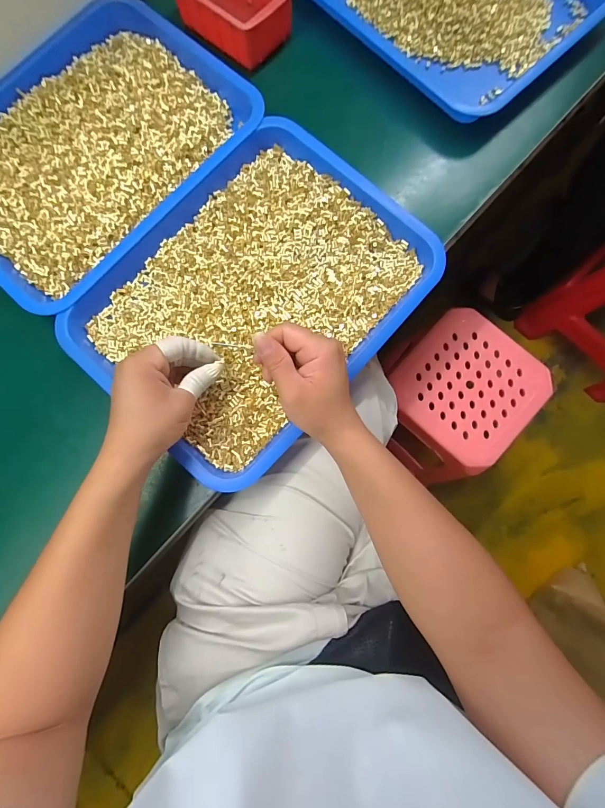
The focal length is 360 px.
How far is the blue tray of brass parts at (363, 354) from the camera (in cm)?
41.8
